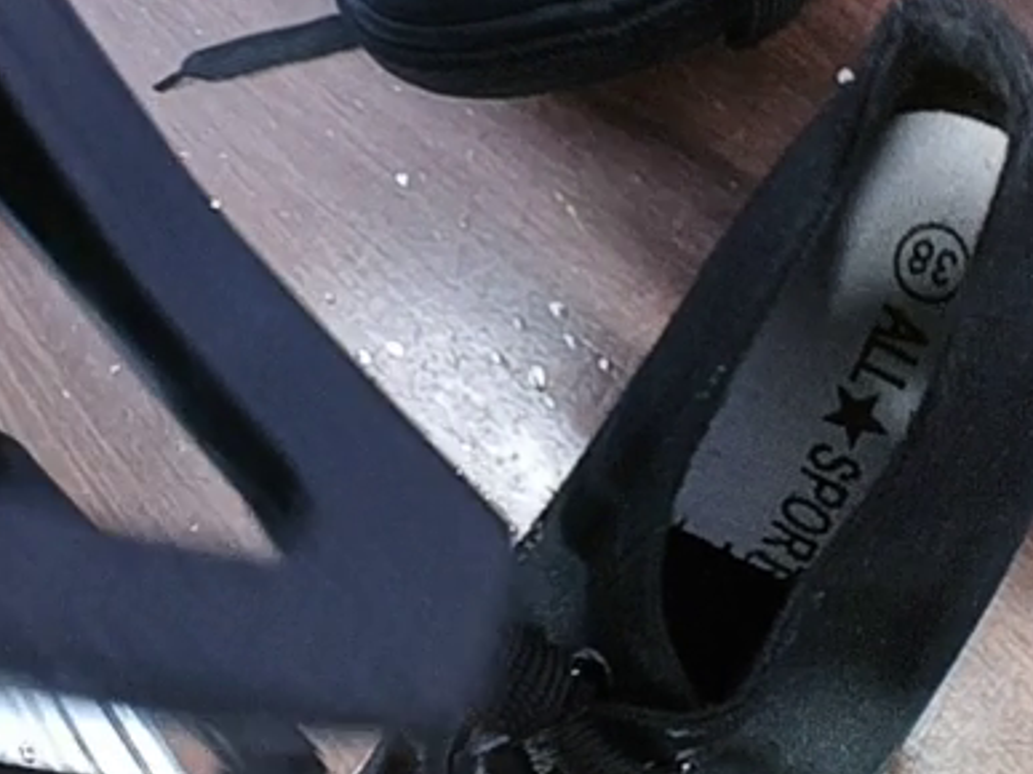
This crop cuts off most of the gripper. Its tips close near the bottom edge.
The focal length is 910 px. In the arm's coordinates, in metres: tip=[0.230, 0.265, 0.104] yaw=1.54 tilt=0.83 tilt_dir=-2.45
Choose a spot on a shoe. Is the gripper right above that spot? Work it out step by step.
Shoe: at (770, 559)
Going straight down, the gripper lands at: (591, 687)
Gap right in the image ≈ 0.017 m
Gap up in the image ≈ 0.016 m
Image right, in the arm's axes = (cos(yaw), sin(yaw)) = (cos(1.54), sin(1.54)) = (0.031, 1.000)
Image up, in the arm's axes = (-sin(yaw), cos(yaw)) = (-1.000, 0.031)
Move = gap right × image right + gap up × image up = 0.017 × (0.031, 1.000) + 0.016 × (-1.000, 0.031) = (-0.015, 0.017) m
New position = tip + move = (0.230, 0.265) + (-0.015, 0.017) = (0.215, 0.282) m
Length of the move = √((-0.015)² + 0.017²) = 0.023 m
Lined up (within 0.02 m)? 0.023 ≥ 0.02, so no
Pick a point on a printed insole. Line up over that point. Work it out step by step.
Printed insole: at (828, 388)
Going straight down, the gripper lands at: (591, 687)
Gap right in the image ≈ 0.027 m
Gap up in the image ≈ 0.043 m
Image right, in the arm's axes = (cos(yaw), sin(yaw)) = (cos(1.54), sin(1.54)) = (0.031, 1.000)
Image up, in the arm's axes = (-sin(yaw), cos(yaw)) = (-1.000, 0.031)
Move = gap right × image right + gap up × image up = 0.027 × (0.031, 1.000) + 0.043 × (-1.000, 0.031) = (-0.042, 0.028) m
New position = tip + move = (0.230, 0.265) + (-0.042, 0.028) = (0.188, 0.293) m
Length of the move = √((-0.042)² + 0.028²) = 0.050 m
Already lined up (within 0.02 m)? 0.050 ≥ 0.02, so no
